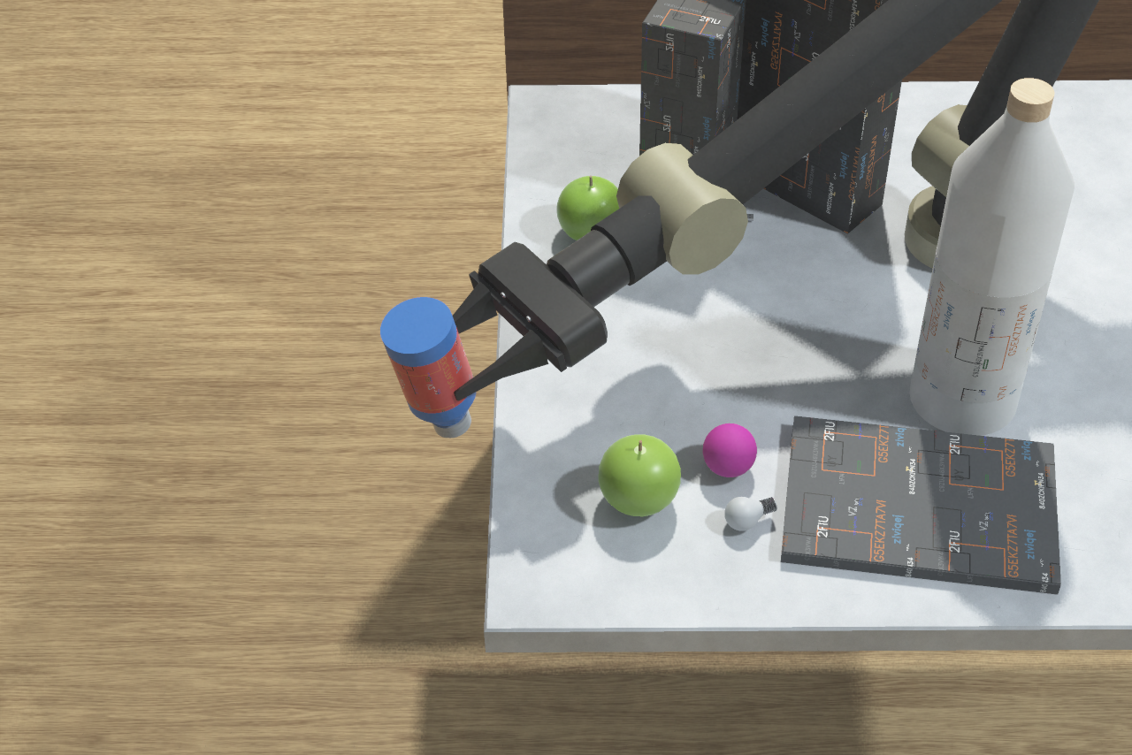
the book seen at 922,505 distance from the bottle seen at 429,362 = 1.3 ft
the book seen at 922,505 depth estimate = 4.3 ft
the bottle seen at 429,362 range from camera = 4.1 ft
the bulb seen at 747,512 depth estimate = 4.2 ft
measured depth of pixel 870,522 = 4.3 ft
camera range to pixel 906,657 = 6.5 ft
